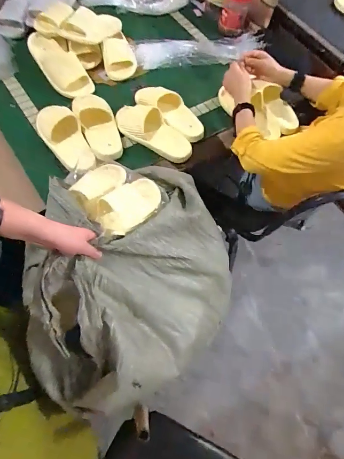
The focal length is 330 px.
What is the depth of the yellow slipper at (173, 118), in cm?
94.8
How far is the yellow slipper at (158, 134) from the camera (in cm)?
91.8
